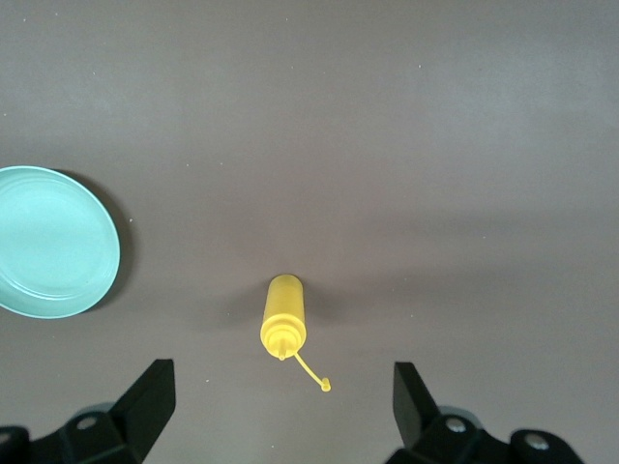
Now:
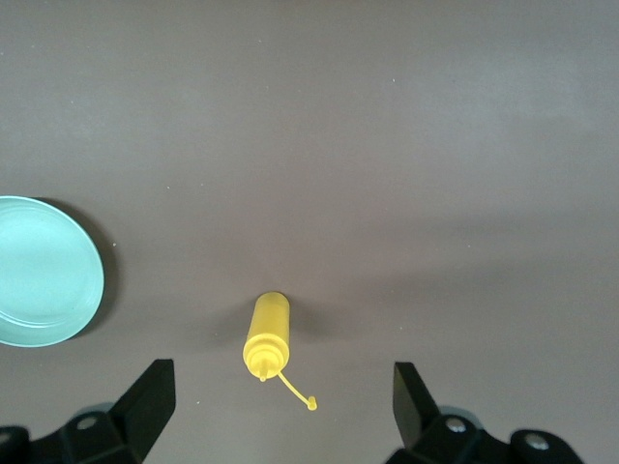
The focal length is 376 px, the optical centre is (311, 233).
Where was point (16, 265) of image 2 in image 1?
[32, 236]
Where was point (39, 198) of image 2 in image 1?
[58, 170]
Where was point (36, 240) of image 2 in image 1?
[53, 212]
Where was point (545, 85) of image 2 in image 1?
[572, 78]
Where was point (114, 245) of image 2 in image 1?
[131, 220]
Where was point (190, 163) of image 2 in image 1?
[210, 142]
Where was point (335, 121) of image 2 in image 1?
[358, 105]
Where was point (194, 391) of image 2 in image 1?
[204, 369]
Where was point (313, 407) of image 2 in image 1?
[327, 388]
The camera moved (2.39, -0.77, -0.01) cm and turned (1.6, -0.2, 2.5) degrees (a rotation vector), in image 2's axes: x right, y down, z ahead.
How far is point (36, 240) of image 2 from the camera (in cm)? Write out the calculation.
Same point in image 1: (53, 212)
Lens distortion: small
Without the rotation = (53, 212) rotated by (-1.6, 0.2, -2.5) degrees = (55, 234)
Disparity in x = 55 - 36 = 19 px
Pixels from centre = 55 - 311 = -256 px
Depth = (focal length * move right - pixels from centre * move ahead) / disparity = (376 * 2.39 - (-256) * (-0.01)) / 19 = (898.64 - 2.56) / 19 = 896.08 / 19 = 47.2 cm
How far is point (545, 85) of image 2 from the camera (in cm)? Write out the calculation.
Same point in image 1: (572, 78)
Lens distortion: small
Without the rotation = (572, 78) rotated by (-1.6, 0.2, -2.5) degrees = (564, 79)
Disparity in x = 564 - 545 = 19 px
Pixels from centre = 564 - 311 = 253 px
Depth = (focal length * move right - pixels from centre * move ahead) / disparity = (376 * 2.39 - 253 * (-0.01)) / 19 = (898.64 - (-2.53)) / 19 = 901.17 / 19 = 47.4 cm
